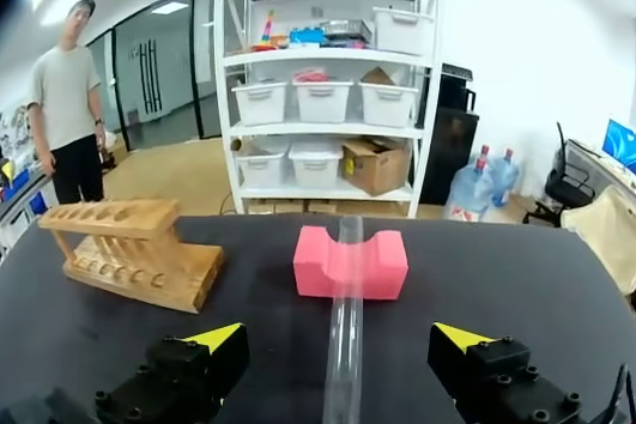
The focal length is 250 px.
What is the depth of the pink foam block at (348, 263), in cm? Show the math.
True span ≈ 8.0 cm
Edges: (293, 260), (407, 267)
Span in pixels = sqrt((407 - 293)^2 + (267 - 260)^2) = 114 px
Depth = focal length * true span / span in pixels = 250 * 8.0 / 114 = 17.5 cm
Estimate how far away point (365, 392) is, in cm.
13.9
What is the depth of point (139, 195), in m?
1.776
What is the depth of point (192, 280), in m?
0.178
